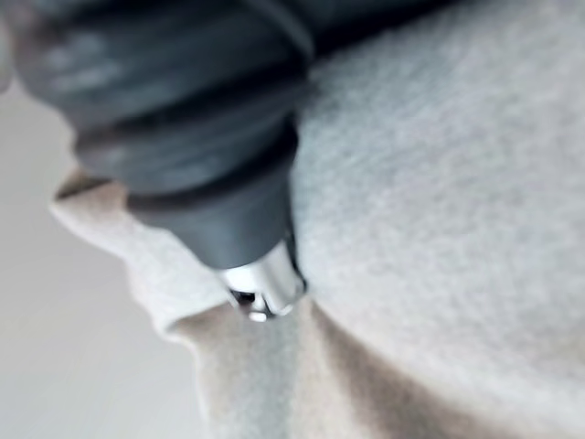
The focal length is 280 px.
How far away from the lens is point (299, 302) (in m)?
0.10

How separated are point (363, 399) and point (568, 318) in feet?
0.21

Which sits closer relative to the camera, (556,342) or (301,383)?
(556,342)

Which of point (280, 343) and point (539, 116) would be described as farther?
point (280, 343)

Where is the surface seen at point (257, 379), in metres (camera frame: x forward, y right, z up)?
(0.106, -0.011, -0.058)

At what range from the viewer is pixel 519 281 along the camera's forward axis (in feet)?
0.22

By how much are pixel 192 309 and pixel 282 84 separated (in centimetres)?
8.6

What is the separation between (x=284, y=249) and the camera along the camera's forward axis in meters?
0.08

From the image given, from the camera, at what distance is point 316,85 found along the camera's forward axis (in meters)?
0.07

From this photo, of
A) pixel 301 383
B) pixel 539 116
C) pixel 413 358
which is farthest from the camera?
pixel 301 383

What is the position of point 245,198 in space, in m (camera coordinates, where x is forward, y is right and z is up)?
(0.066, -0.010, 0.007)

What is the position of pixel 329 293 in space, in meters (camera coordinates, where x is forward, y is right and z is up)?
(0.085, 0.014, -0.020)

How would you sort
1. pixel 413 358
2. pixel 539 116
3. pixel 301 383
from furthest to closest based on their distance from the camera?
pixel 301 383, pixel 413 358, pixel 539 116

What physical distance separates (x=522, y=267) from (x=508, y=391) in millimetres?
44

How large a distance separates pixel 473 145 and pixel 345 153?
1.20 inches

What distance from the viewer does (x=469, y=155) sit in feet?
0.22

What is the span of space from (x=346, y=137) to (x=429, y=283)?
0.04 m

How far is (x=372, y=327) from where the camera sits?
84 millimetres

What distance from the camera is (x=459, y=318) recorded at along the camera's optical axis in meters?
0.07

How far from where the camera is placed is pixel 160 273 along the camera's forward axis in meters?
0.10

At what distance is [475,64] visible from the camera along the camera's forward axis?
0.06 metres

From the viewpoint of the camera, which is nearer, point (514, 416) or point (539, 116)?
point (539, 116)

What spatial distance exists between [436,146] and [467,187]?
13mm
